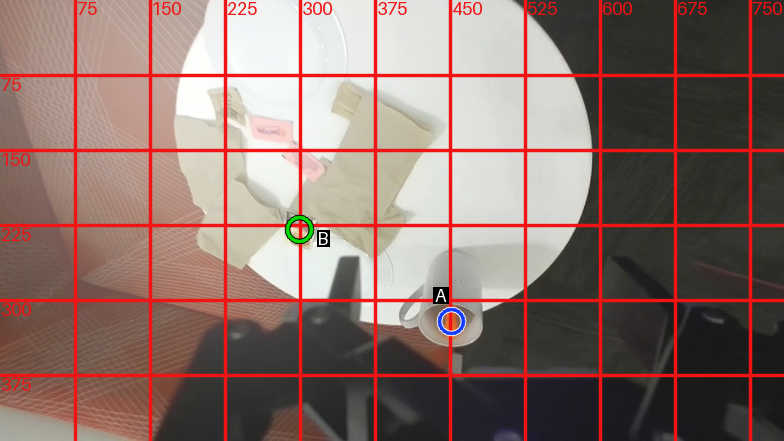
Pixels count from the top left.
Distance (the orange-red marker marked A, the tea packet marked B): 27.7 centimetres
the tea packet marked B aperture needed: 5.1 centimetres
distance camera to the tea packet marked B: 72.1 centimetres
